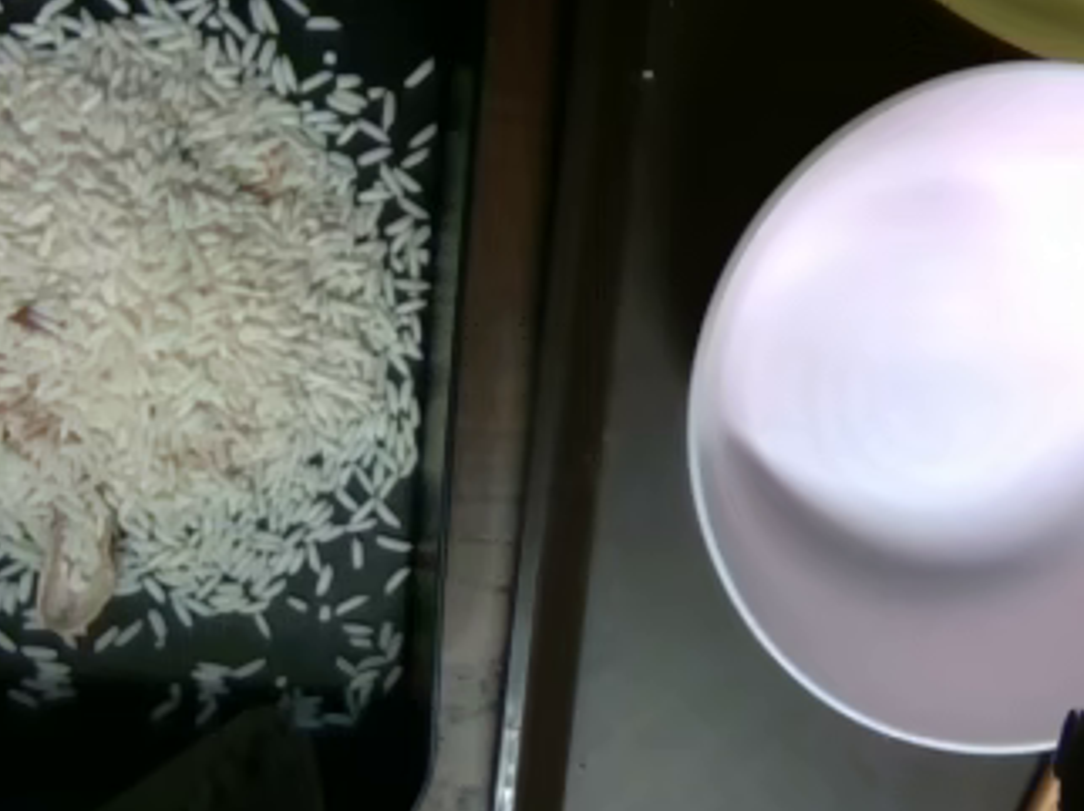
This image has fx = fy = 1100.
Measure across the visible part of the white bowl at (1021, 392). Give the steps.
Physical size ≈ 12.5 cm
Opposite edges: (1018, 65), (1018, 752)
Size in pixels = 752 − 65 = 687 px
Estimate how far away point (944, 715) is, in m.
0.207
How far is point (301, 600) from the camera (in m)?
0.220
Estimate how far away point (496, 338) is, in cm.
21.9
